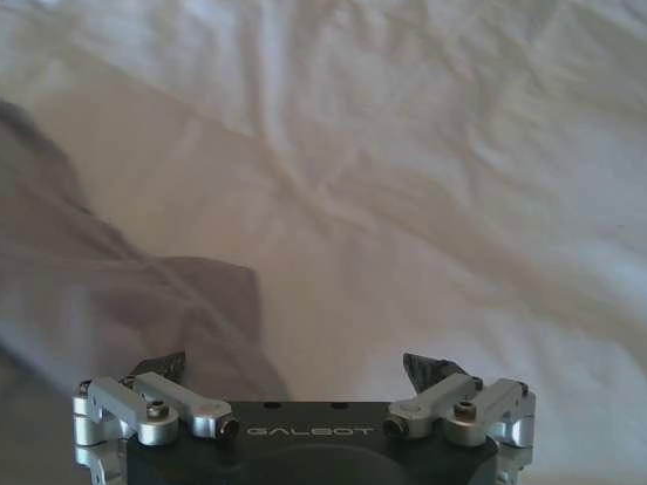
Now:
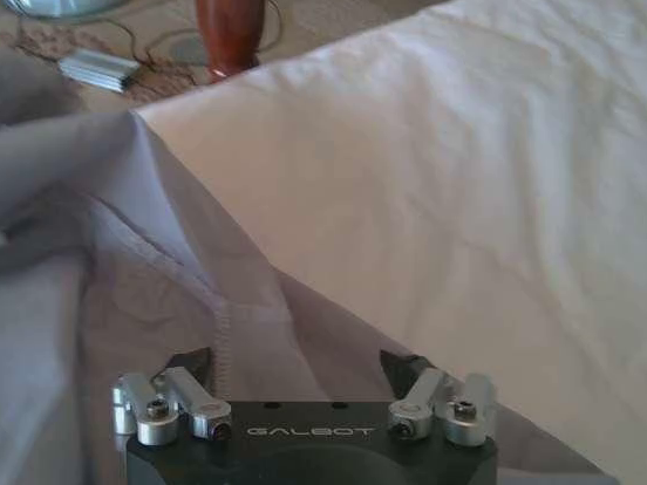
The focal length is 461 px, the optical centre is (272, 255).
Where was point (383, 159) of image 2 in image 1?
[129, 60]
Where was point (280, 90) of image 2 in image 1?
[32, 9]
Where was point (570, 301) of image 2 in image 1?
[279, 148]
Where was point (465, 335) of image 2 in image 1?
[189, 180]
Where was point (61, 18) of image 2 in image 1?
out of view
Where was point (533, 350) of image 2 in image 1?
[244, 183]
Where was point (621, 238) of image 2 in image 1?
[324, 100]
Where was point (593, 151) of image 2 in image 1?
[310, 41]
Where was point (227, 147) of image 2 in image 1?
out of view
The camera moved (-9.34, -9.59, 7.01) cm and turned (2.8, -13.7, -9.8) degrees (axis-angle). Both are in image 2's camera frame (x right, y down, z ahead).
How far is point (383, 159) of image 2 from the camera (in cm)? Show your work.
Same point in image 1: (129, 60)
Lens distortion: small
With the camera's turn undone = (129, 60) rotated by (-2.8, 13.7, 9.8) degrees = (276, 81)
Disparity in x = 276 - 383 = -107 px
Pixels from centre = 276 - 272 = 4 px
Depth = (focal length * move right - pixels from centre * move ahead) / disparity = (461 * (-9.34) - 4 * 7.01) / (-107) = (-4305.74 - 28.04) / (-107) = -4333.78 / (-107) = 40.5 cm
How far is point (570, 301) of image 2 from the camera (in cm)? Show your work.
Same point in image 1: (279, 148)
Lens distortion: small
With the camera's turn undone = (279, 148) rotated by (-2.8, 13.7, 9.8) degrees = (408, 180)
Disparity in x = 408 - 570 = -162 px
Pixels from centre = 408 - 272 = 136 px
Depth = (focal length * move right - pixels from centre * move ahead) / disparity = (461 * (-9.34) - 136 * 7.01) / (-162) = (-4305.74 - 953.36) / (-162) = -5259.1 / (-162) = 32.5 cm
